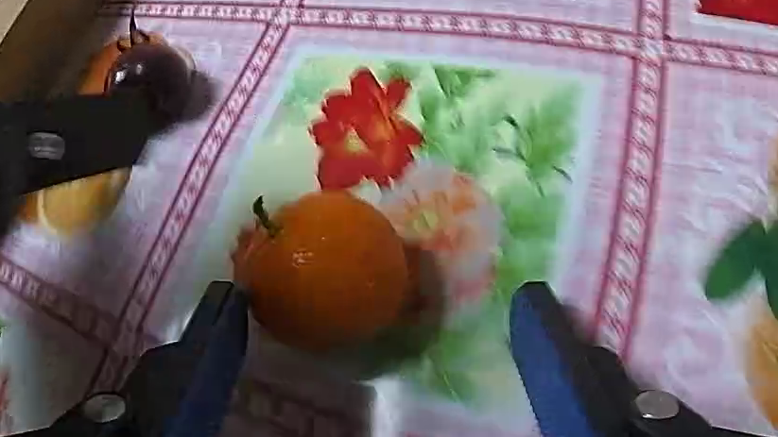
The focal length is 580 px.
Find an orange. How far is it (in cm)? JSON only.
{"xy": [325, 283], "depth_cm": 11.5}
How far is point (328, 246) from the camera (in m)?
0.118
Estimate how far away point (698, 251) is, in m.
0.120
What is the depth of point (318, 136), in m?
0.168
